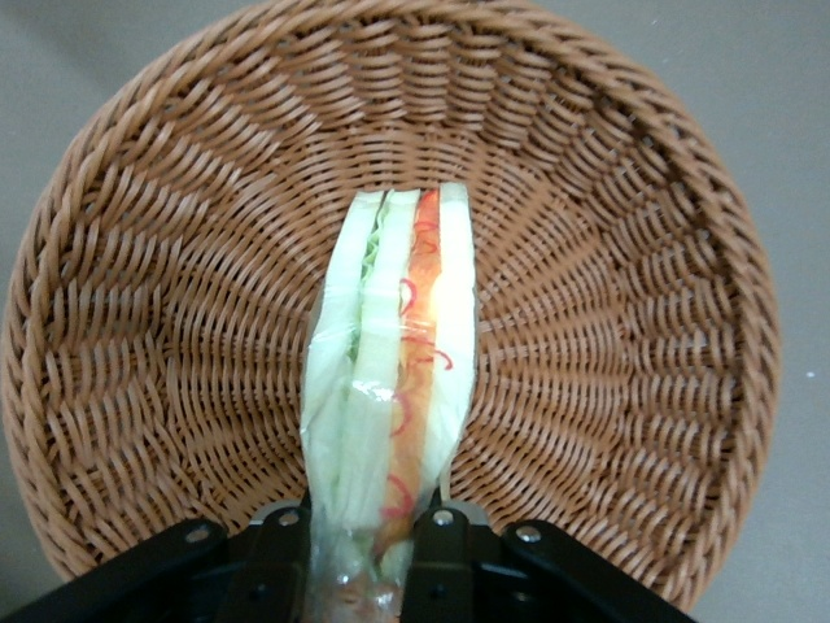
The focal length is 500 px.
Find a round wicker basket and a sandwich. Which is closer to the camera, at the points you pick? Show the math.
Round wicker basket: at (156, 325), depth ≈ 22.4 cm
Sandwich: at (389, 388), depth ≈ 14.6 cm
Depths: 14.6 < 22.4
Closer: sandwich
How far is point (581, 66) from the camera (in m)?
0.185
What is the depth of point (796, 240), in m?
0.256
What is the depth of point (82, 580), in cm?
9.6
